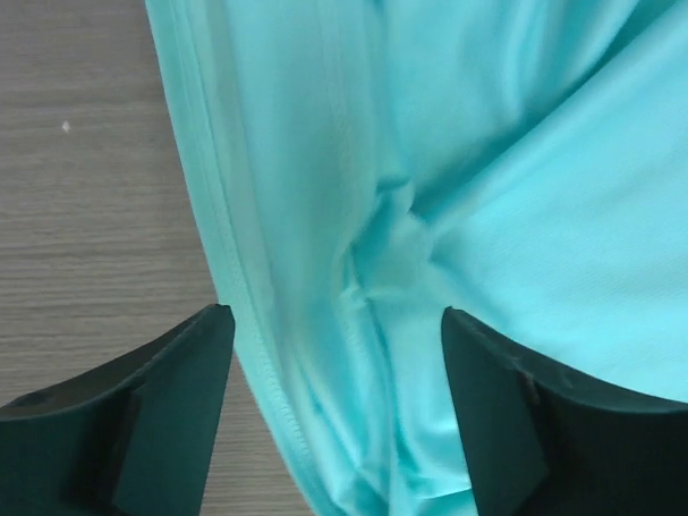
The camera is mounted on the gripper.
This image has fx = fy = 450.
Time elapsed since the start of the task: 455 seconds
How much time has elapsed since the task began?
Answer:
455 seconds
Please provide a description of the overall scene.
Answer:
A piece of soft, creased cloth lies on a surface with a wood-grain pattern. Two dark gripper fingers extend into view from the bottom of the image, positioned over the scene.
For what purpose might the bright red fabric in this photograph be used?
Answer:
The fabric is turquoise, not red.
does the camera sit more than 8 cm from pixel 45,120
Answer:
Yes
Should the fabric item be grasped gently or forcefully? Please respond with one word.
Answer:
Gently
